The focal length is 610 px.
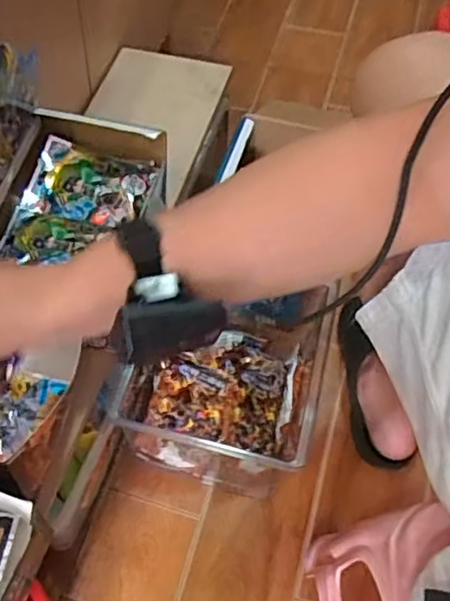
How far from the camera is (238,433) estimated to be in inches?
33.99

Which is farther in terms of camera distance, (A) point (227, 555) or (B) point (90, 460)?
(A) point (227, 555)

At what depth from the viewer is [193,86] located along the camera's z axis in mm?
1039

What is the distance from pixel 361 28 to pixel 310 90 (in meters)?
0.188

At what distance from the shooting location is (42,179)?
77.2 centimetres

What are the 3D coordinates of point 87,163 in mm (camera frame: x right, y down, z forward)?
(-183, -175, 797)

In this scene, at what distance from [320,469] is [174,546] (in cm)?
23.9

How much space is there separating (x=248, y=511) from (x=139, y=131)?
1.763 ft

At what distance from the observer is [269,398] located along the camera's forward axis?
3.035 feet

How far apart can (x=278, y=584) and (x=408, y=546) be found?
281 millimetres

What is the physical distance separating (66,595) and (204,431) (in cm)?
29.6

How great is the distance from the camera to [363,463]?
89.4cm

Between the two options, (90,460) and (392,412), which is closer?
(90,460)

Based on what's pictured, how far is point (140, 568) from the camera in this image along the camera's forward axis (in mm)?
800

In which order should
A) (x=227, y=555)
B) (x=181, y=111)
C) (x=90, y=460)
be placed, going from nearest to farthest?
1. (x=90, y=460)
2. (x=227, y=555)
3. (x=181, y=111)

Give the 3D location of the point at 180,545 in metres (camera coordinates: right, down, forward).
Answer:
(-0.064, 0.348, 0.822)

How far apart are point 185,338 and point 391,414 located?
565 millimetres

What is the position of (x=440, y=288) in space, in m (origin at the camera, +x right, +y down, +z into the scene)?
(0.185, -0.006, 0.563)

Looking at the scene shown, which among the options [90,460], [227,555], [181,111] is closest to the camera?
[90,460]

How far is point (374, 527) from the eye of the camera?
0.656m

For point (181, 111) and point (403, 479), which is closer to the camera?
point (403, 479)

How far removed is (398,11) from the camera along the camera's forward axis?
5.113 ft

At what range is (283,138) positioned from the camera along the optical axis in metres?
1.156
